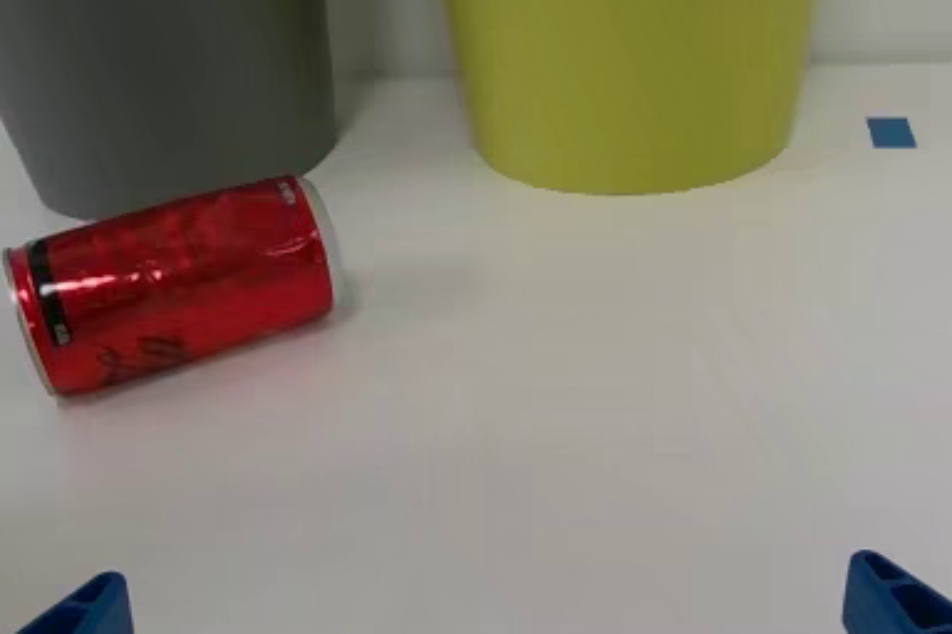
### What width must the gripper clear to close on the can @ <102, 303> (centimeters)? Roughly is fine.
About 5 cm.

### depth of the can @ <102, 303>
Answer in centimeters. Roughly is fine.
About 31 cm.

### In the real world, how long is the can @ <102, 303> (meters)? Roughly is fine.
About 0.10 m.

